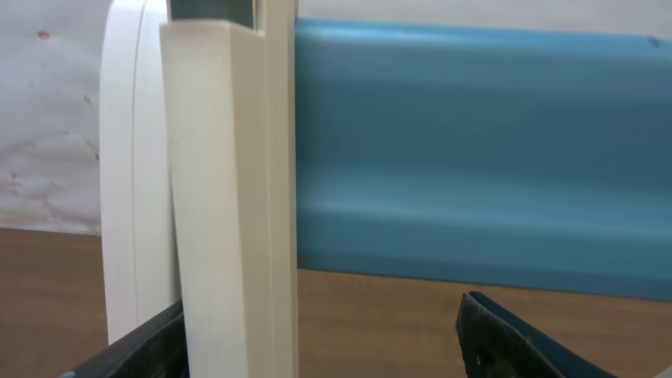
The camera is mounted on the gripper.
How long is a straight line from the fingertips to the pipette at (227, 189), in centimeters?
5.3 cm
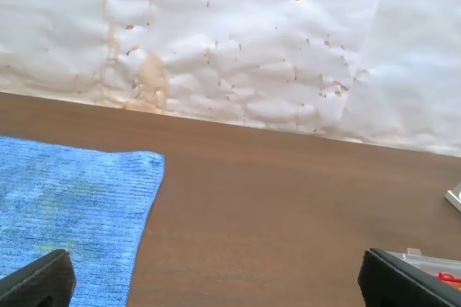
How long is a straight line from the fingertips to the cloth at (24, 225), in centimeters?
29.0 cm
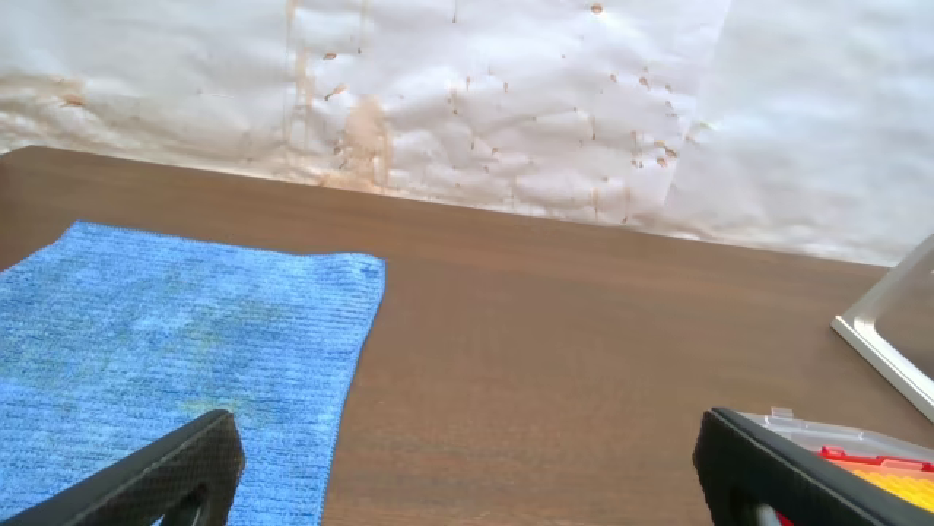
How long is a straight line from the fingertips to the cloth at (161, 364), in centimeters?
29.6 cm
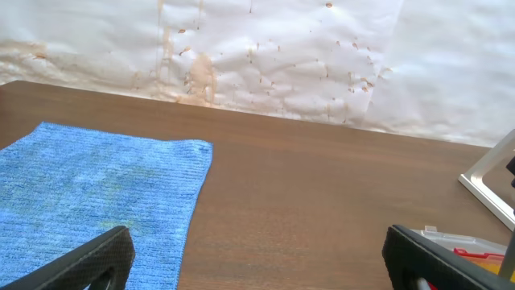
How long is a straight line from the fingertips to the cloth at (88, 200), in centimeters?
29.6 cm
